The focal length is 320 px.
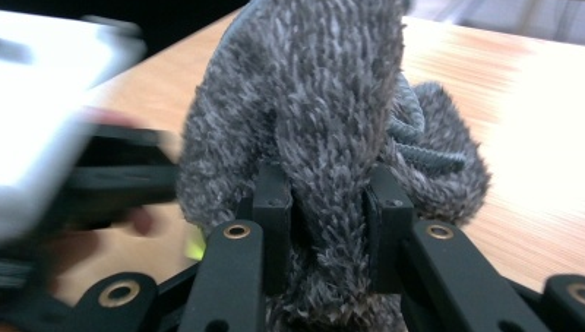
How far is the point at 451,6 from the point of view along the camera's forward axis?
1.771 meters

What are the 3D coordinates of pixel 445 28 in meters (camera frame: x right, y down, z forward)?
(0.212, -0.191, 0.436)

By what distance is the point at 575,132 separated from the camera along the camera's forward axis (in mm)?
280

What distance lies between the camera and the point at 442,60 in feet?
1.252

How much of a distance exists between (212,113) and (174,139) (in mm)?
255

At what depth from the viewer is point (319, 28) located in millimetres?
78

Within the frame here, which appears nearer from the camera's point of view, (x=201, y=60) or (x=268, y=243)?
(x=268, y=243)

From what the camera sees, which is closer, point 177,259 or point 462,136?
point 462,136

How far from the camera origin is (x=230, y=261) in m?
0.061

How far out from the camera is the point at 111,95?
405mm

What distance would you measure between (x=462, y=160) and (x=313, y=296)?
0.231 feet

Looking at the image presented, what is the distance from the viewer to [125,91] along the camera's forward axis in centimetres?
40.9

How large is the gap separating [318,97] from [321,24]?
0.018 metres

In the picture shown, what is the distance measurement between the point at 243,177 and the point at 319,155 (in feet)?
0.091

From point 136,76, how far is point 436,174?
1.432 ft

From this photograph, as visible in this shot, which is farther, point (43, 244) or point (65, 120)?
point (43, 244)

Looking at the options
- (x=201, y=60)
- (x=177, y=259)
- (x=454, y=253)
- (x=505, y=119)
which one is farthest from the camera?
(x=201, y=60)

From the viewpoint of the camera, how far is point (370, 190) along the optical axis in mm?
81

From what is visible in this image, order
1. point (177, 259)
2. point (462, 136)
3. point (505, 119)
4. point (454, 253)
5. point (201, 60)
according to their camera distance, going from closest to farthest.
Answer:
1. point (454, 253)
2. point (462, 136)
3. point (177, 259)
4. point (505, 119)
5. point (201, 60)

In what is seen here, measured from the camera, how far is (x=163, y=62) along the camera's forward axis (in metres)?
0.456

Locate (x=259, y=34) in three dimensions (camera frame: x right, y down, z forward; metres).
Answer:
(-0.009, -0.036, 0.085)

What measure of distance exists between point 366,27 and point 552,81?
369 millimetres

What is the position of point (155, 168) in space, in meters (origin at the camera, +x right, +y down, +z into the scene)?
(-0.060, 0.001, 0.139)
